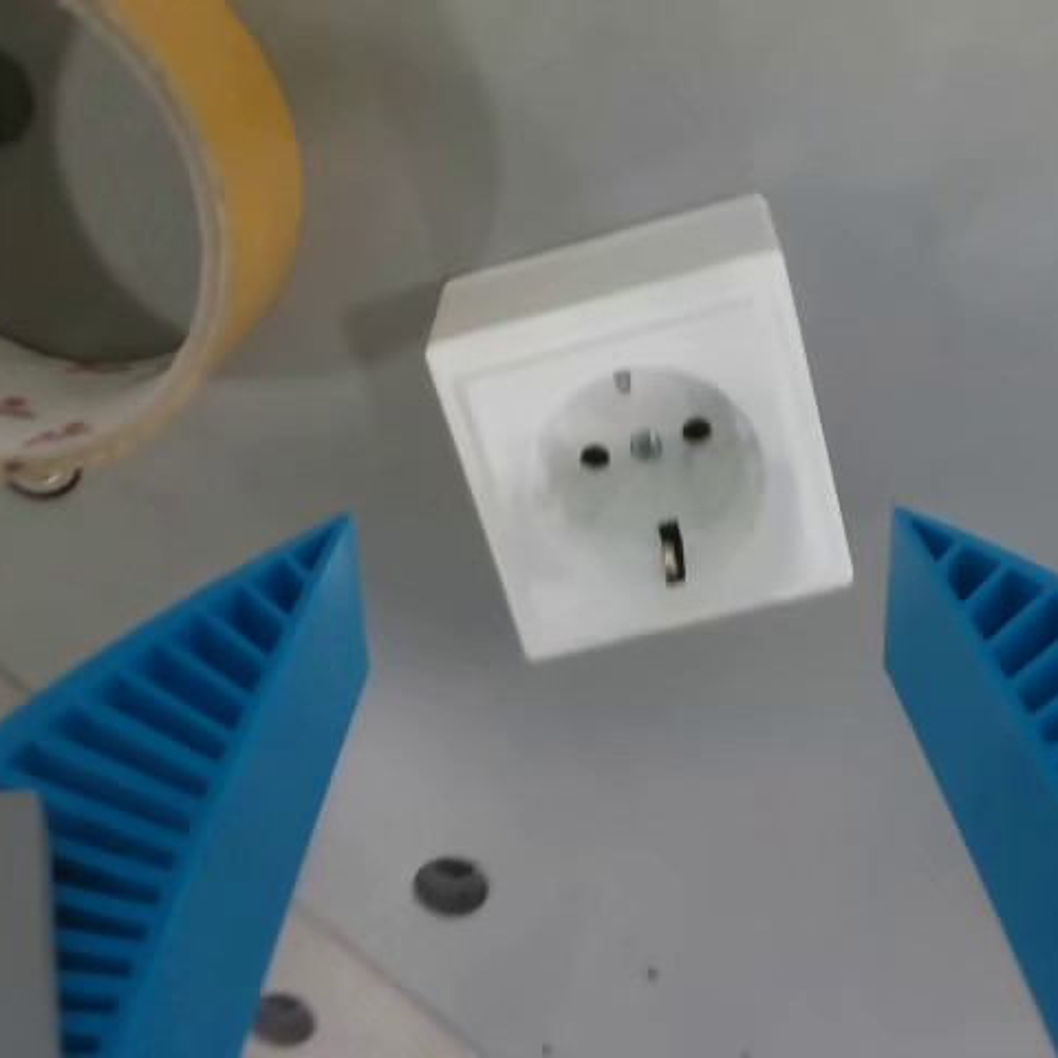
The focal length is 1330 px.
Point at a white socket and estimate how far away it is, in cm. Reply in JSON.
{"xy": [624, 386], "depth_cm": 22.6}
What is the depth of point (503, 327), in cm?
22.2
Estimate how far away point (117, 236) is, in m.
0.26
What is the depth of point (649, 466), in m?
0.24
